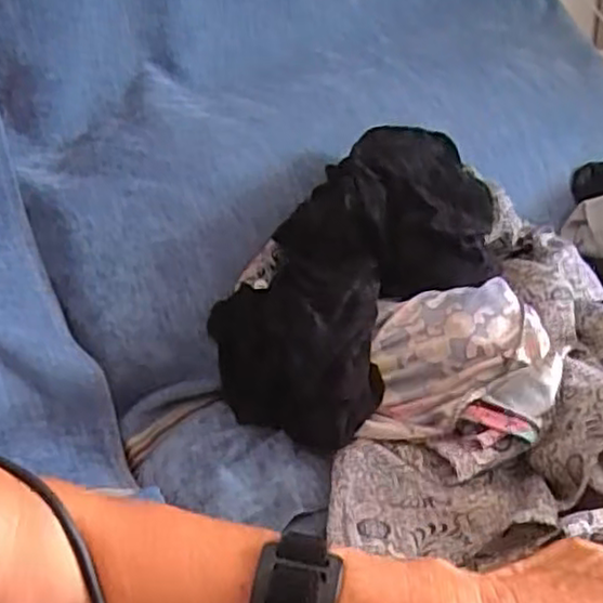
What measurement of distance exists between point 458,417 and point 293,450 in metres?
0.123

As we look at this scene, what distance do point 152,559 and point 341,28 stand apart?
0.717m

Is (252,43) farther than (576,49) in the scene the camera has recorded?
No

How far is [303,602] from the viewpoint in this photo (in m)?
0.320

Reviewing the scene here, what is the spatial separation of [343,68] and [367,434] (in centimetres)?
47.4

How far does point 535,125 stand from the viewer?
847mm

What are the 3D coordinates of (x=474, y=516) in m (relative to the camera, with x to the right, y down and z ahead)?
(0.109, 0.136, 0.486)

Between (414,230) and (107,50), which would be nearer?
(414,230)

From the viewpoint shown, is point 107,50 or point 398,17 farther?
point 398,17

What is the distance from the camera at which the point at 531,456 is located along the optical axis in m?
0.528

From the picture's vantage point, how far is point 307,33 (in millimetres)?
867

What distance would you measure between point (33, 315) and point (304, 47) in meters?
0.438

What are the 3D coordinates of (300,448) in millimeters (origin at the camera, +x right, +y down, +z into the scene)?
(-1, 108, 567)

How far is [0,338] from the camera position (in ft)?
1.974

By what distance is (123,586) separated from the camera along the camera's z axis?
0.326 m

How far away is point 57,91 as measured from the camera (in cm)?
72.2

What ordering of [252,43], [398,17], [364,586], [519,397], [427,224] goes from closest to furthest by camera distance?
[364,586] < [519,397] < [427,224] < [252,43] < [398,17]

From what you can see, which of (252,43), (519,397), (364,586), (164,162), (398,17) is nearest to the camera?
(364,586)

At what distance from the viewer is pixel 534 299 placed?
0.606 meters

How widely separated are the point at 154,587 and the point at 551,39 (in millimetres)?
882

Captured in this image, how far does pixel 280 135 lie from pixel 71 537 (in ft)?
1.644

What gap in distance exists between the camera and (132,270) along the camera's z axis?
64.9 cm

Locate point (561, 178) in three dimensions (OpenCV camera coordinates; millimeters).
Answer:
(292, -139, 852)
